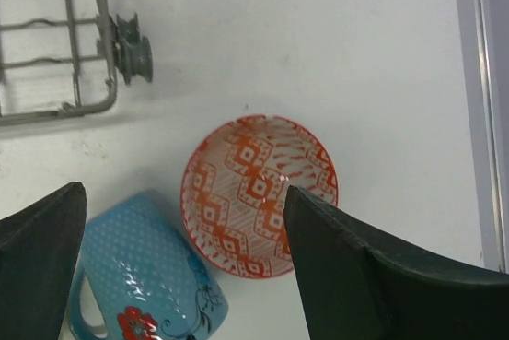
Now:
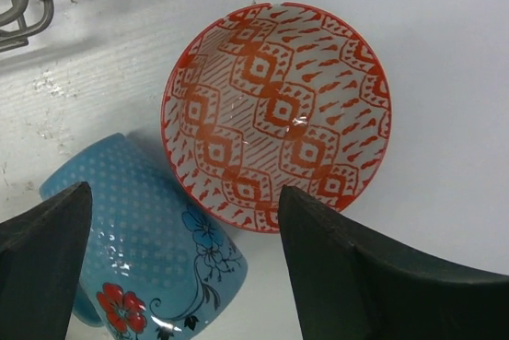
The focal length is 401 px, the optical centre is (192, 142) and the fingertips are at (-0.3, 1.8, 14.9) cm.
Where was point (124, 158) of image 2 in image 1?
[147, 211]
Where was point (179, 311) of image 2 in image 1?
[183, 331]
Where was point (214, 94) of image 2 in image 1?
[213, 170]
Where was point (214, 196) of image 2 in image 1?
[209, 247]
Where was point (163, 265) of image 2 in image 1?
[174, 295]
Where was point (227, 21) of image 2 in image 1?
[235, 123]
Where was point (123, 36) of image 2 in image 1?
[148, 116]
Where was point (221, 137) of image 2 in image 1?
[213, 203]
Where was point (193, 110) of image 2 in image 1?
[197, 180]
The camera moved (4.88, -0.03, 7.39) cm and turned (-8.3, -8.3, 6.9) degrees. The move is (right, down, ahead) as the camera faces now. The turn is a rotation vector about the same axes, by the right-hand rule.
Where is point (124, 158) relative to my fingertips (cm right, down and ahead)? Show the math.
Same point in image 1: (147, 211)
Lens distortion: small
Without the rotation = (147, 211) rotated by (8.3, 8.3, -6.9) degrees = (210, 153)
Parallax in x = 210 - 124 = 86 px
Pixels from centre = 210 - 192 = 18 px
Depth = (focal length × move right - pixels from centre × move ahead) / parallax = (401 × 4.88 - 18 × 7.39) / 86 = (1956.88 - 133.02) / 86 = 1823.86 / 86 = 21.2 cm
Right of the camera = (x - centre x) × depth / focal length = (124 - 192) × 21.2 / 401 = -3.6 cm
Down from the camera = (y - centre y) × depth / focal length = (158 - 142) × 21.2 / 401 = 0.8 cm
Offset = (right, down, depth) - fingertips = (-3.6, 0.8, 21.2) - (-0.3, 1.8, 14.9) = (-3.3, -1.0, 6.3) cm
Between the fingers? no
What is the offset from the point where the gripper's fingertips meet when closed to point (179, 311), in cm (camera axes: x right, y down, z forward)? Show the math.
Same point in image 1: (183, 331)
Lens distortion: small
Without the rotation = (183, 331) rotated by (8.3, 8.3, -6.9) degrees = (259, 262)
Parallax in x = 259 - 179 = 80 px
Pixels from centre = 259 - 192 = 67 px
Depth = (focal length × move right - pixels from centre × move ahead) / parallax = (401 × 4.88 - 67 × 7.39) / 80 = (1956.88 - 495.13) / 80 = 1461.75 / 80 = 18.3 cm
Right of the camera = (x - centre x) × depth / focal length = (179 - 192) × 18.3 / 401 = -0.6 cm
Down from the camera = (y - centre y) × depth / focal length = (311 - 142) × 18.3 / 401 = 7.7 cm
Offset = (right, down, depth) - fingertips = (-0.6, 7.7, 18.3) - (-0.3, 1.8, 14.9) = (-0.3, 5.9, 3.4) cm
Between the fingers? no
